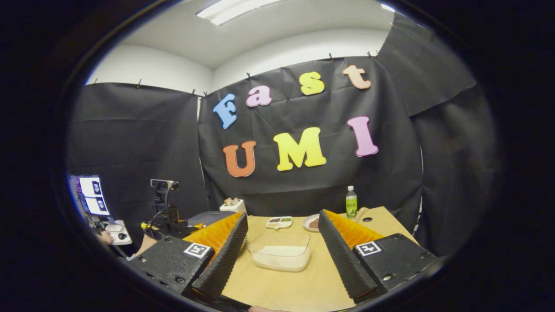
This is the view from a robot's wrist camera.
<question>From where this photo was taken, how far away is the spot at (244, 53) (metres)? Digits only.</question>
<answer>1.745</answer>
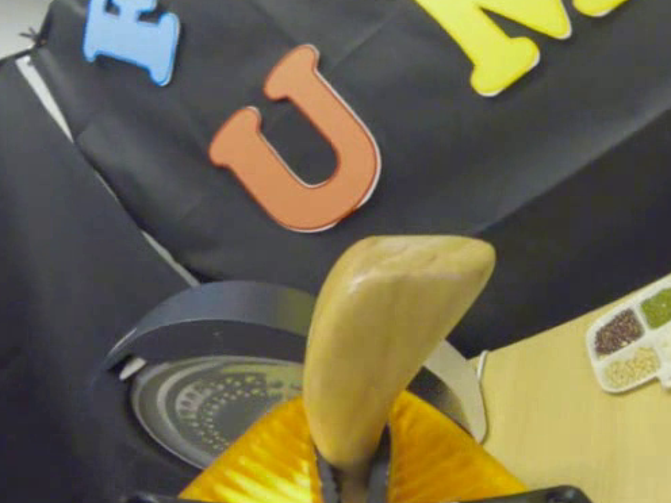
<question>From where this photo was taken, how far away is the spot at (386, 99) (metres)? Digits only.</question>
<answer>0.612</answer>
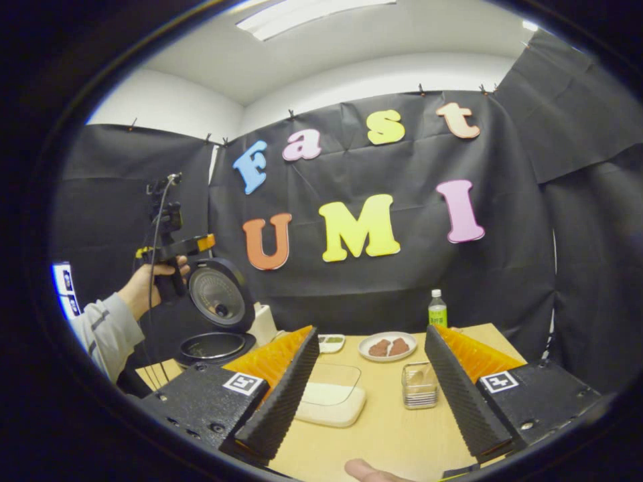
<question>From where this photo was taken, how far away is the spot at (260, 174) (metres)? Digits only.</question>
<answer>1.144</answer>
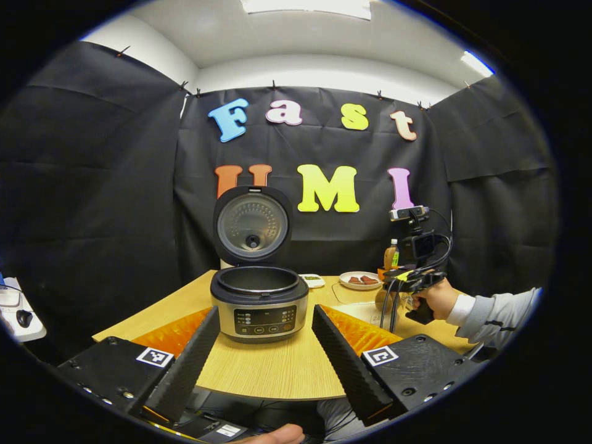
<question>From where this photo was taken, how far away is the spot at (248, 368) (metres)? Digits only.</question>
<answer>0.254</answer>
